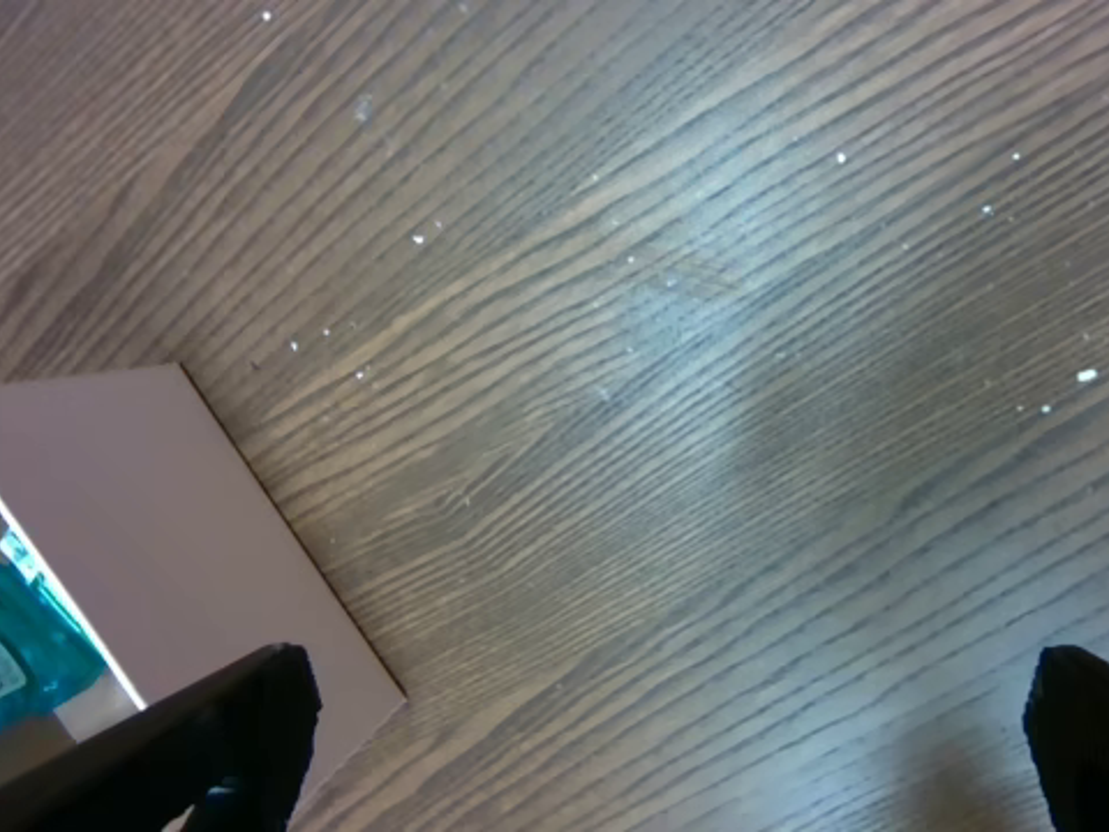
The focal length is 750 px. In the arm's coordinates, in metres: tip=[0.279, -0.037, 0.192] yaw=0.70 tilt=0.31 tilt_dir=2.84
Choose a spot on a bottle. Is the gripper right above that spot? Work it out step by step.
Bottle: at (12, 659)
Spot straight below the gripper: (753, 416)
Error right in the image ~ -0.322 m
Error up in the image ~ -0.114 m
Image right, in the arm's axes = (cos(yaw), sin(yaw)) = (cos(0.70), sin(0.70)) = (0.765, 0.644)
Image up, in the arm's axes = (-sin(yaw), cos(yaw)) = (-0.644, 0.765)
Move = error right * image right + error up * image up = -0.322 * (0.765, 0.644) + (-0.114) * (-0.644, 0.765) = (-0.173, -0.295) m
Target = tip + move = (0.279, -0.037) + (-0.173, -0.295) = (0.106, -0.332) m
Length of the move = sqrt((-0.173)**2 + (-0.295)**2) = 0.342 m
Lined up (within 0.02 m)? 0.342 >= 0.02, so no
